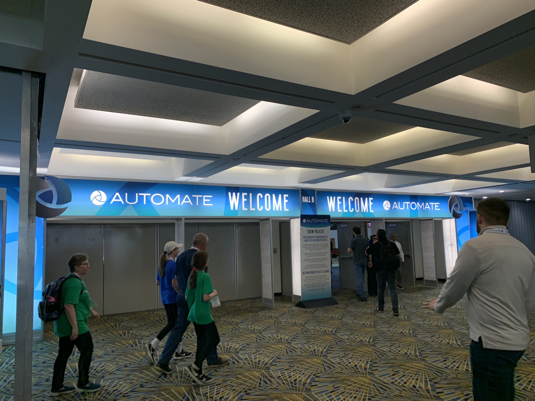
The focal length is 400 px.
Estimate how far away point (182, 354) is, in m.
5.678
